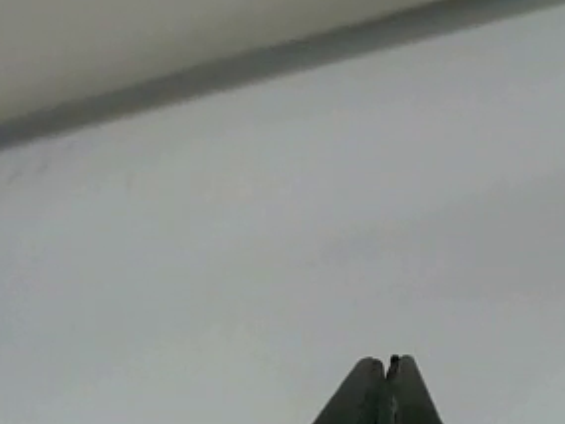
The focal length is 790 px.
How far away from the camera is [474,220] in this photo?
42.3 centimetres

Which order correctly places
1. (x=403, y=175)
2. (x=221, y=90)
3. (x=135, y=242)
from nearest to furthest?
1. (x=403, y=175)
2. (x=135, y=242)
3. (x=221, y=90)

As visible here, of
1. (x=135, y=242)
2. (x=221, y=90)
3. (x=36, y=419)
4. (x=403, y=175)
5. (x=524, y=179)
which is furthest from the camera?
(x=221, y=90)

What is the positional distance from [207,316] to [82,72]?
0.831 ft

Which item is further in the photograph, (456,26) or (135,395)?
(456,26)

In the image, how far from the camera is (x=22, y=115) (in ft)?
2.271

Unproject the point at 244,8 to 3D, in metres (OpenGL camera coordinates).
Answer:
(-0.024, 0.140, -0.565)

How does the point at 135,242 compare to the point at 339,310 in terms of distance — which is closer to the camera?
the point at 339,310

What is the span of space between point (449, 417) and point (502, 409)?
27 millimetres

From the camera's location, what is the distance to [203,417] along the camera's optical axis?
0.446 meters

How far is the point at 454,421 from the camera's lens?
36.9cm

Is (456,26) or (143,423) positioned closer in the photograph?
(143,423)

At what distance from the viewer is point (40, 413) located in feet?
1.679

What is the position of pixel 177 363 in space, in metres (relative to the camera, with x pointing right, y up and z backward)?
(-0.061, -0.090, -0.476)

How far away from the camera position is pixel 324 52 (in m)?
0.560

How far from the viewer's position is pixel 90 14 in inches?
23.15

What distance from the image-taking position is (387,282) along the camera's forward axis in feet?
1.415

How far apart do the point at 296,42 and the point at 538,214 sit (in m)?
0.248

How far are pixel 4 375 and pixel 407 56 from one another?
33.8cm

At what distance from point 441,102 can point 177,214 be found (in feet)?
0.627

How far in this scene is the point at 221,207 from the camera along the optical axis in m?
0.526

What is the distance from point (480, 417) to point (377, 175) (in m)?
0.168

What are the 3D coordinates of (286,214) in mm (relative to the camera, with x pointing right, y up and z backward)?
(4, -2, -495)
